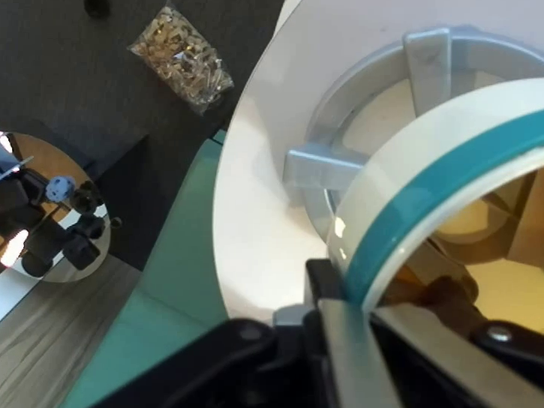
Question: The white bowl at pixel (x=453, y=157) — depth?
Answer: 0.135 m

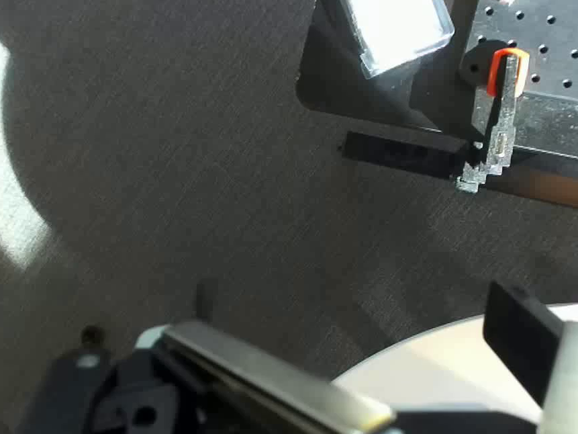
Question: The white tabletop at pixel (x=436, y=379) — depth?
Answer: 0.577 m

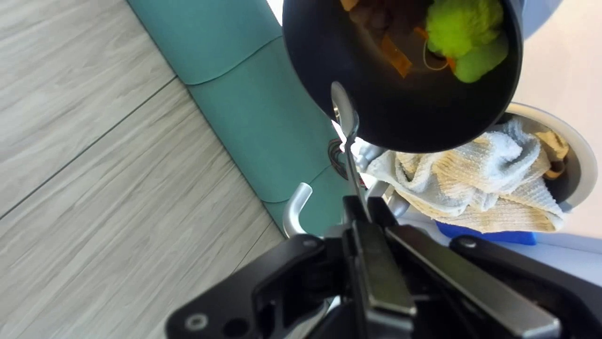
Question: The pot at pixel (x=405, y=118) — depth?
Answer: 0.294 m

